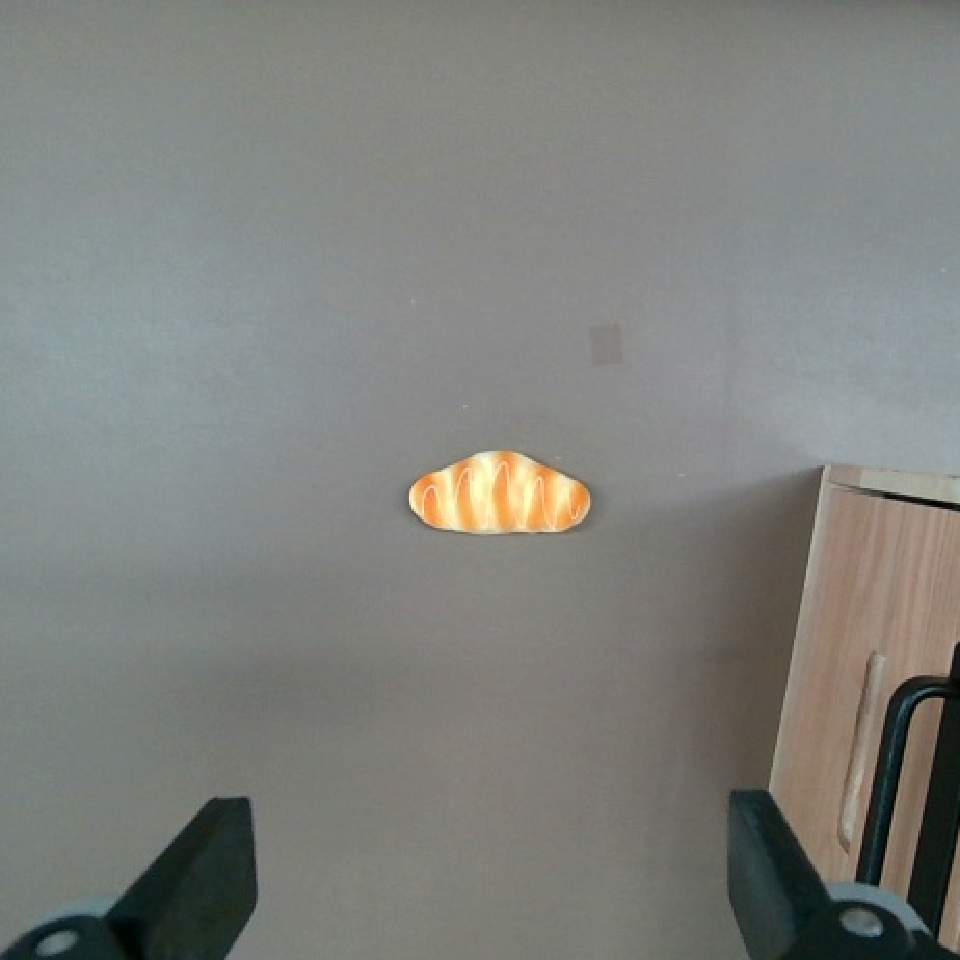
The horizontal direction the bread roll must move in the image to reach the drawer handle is right.
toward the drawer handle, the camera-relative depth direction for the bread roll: closer
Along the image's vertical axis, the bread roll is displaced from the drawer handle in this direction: up.
